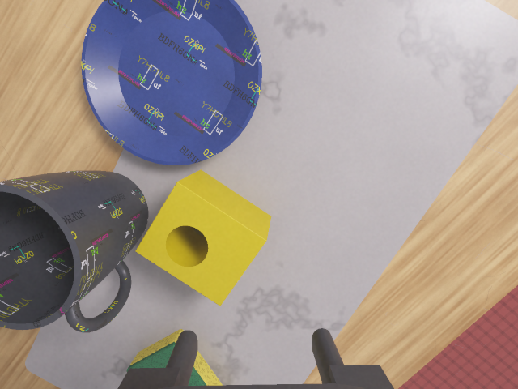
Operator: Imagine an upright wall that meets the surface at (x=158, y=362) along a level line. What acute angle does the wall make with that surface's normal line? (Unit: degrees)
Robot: 0°.
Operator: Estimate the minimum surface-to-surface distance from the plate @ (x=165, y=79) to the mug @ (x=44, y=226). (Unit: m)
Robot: 0.025 m.
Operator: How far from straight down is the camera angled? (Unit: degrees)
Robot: 13°.
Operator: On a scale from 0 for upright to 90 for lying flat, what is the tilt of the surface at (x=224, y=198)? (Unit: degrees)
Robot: 0°.
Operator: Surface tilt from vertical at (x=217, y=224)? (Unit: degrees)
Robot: 90°.
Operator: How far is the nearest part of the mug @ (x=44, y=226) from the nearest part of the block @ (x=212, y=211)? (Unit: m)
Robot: 0.010 m.
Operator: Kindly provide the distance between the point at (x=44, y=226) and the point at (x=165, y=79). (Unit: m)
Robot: 0.169 m.
